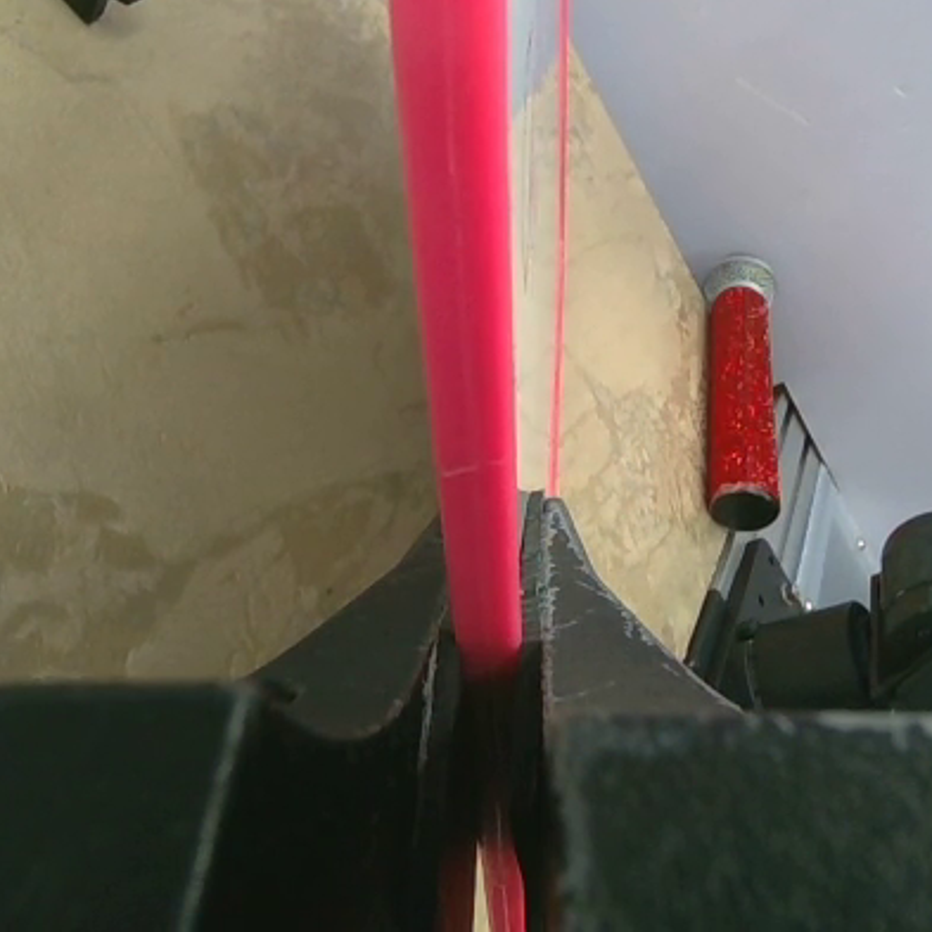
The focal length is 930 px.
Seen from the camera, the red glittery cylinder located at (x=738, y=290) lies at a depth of 640 mm.
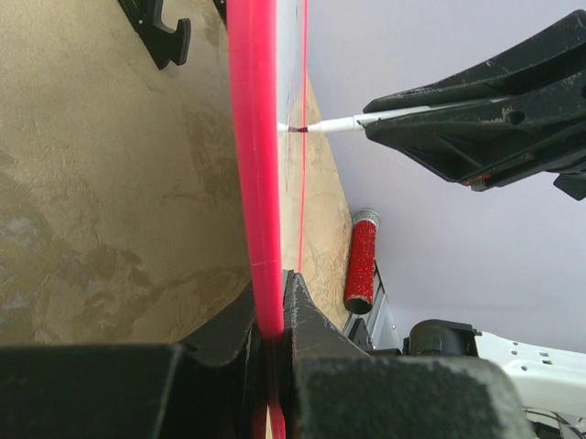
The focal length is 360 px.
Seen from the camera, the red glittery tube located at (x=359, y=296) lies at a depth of 510 mm.
